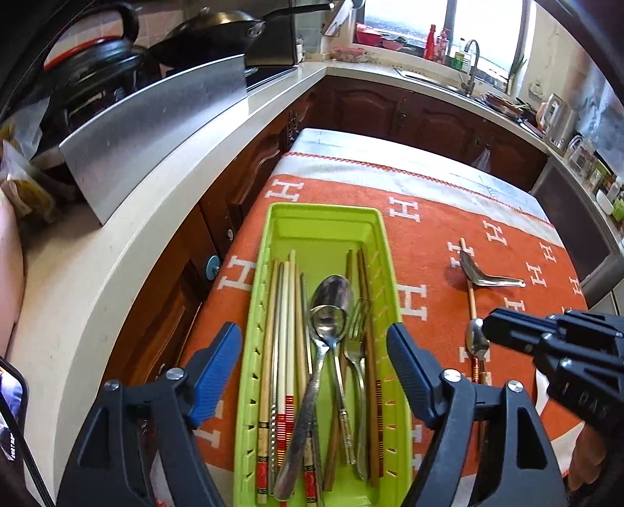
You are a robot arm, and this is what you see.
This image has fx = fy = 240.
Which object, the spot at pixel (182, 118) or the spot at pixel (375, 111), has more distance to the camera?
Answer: The spot at pixel (375, 111).
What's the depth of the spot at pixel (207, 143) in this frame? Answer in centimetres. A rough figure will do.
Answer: 23 cm.
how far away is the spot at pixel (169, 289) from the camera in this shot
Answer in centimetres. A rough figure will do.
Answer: 24 cm.
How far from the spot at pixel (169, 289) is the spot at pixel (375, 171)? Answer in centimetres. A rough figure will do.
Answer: 36 cm.
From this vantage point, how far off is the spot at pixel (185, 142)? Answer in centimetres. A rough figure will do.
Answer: 24 cm.
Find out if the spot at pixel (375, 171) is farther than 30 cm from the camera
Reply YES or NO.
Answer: YES.
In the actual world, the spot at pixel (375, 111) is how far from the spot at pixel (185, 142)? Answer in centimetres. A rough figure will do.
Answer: 83 cm.
